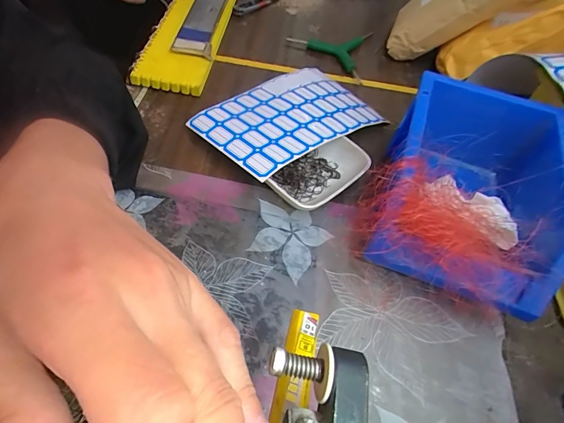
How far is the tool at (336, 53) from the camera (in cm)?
45.9
